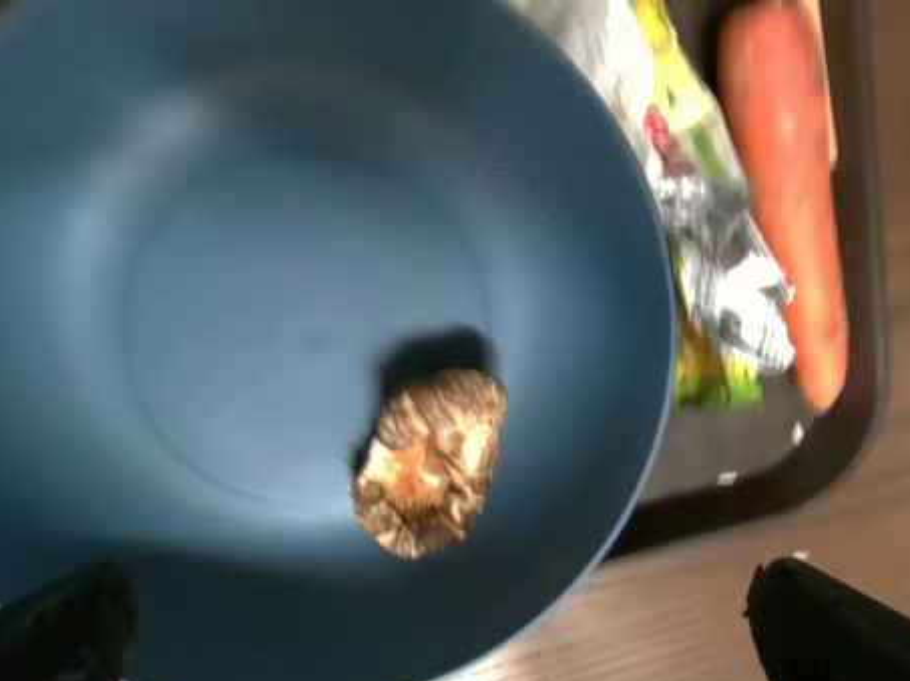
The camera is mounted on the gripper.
Tell me the distance from the camera to the carrot near (772, 59). Tell me briefly.
=> 188 millimeters or so.
Before grasping the carrot near (772, 59), should you move the gripper right? Write 1 for yes and 0 for no.
=> 1
In the wrist cam, what up/down offset separates the end effector's pointing axis from the carrot near (772, 59)? Answer in a sentence.
=> Nudge it 69 millimeters up.
